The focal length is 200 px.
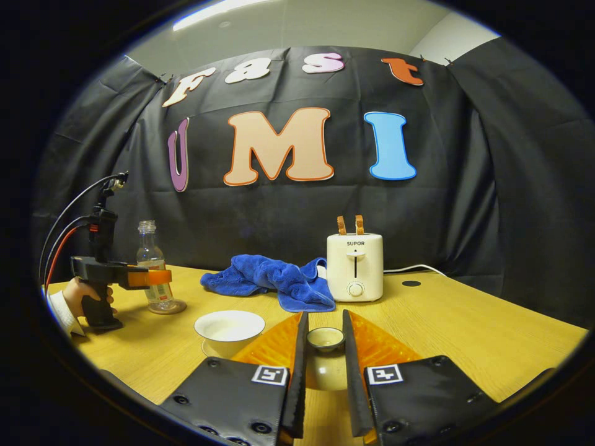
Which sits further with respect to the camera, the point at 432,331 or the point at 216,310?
the point at 216,310

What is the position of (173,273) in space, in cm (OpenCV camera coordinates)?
(-50.3, 21.8, 66.7)

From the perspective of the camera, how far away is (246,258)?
20.67 inches

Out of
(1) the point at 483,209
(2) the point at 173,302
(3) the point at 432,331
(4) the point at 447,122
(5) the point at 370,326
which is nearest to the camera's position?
(5) the point at 370,326

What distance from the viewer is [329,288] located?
0.442 meters

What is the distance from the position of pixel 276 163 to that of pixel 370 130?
0.380 meters

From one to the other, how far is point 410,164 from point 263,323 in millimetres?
693

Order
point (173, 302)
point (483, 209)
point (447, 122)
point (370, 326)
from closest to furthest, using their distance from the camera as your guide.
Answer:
point (370, 326)
point (173, 302)
point (483, 209)
point (447, 122)

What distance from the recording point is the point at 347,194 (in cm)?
65.5

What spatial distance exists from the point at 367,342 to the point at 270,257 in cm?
64.1

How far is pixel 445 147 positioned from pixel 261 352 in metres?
0.837

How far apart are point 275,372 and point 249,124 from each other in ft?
2.769

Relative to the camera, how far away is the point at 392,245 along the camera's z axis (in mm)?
624

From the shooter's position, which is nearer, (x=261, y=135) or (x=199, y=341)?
(x=199, y=341)

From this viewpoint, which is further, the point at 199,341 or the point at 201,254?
the point at 201,254

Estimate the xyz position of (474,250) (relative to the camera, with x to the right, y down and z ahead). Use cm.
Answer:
(62.8, 11.0, 50.6)

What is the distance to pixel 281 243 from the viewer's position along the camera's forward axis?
2.297 ft

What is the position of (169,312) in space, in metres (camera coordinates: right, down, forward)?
(-0.276, 0.203, 0.317)

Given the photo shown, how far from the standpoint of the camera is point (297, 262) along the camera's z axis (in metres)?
0.694

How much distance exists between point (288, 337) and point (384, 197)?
2.071 ft

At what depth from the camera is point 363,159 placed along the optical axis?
2.114 ft

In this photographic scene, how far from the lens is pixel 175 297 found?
1.391 feet

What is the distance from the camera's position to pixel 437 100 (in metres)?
0.560
